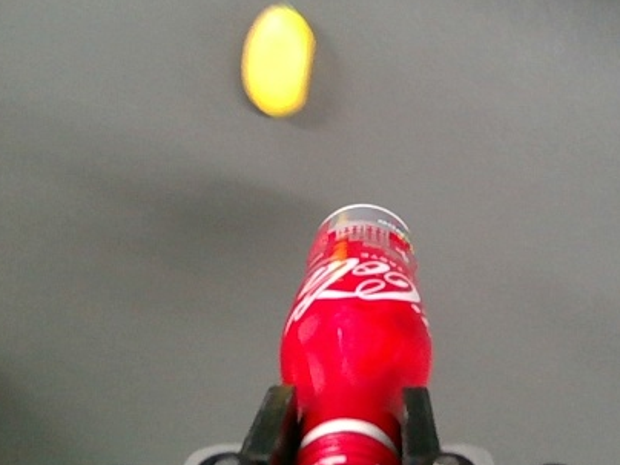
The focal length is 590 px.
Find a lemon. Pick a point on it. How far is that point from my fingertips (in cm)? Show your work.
Where the fingertips would meet: at (341, 419), depth ≈ 15.5 cm
Lemon: at (278, 62), depth ≈ 46.2 cm
Ahead = object depth - fingertip depth = 46.2 - 15.5 = 30.7 cm
Right of the fingertips ≈ -6.8 cm
Down from the fingertips ≈ -17.4 cm
Straight-line distance = √(ahead² + right² + down²) = √(30.7² + (-6.8)² + (-17.4)²) = 35.9 cm
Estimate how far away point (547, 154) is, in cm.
52.0
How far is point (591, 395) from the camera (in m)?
0.579
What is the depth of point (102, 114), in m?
0.504
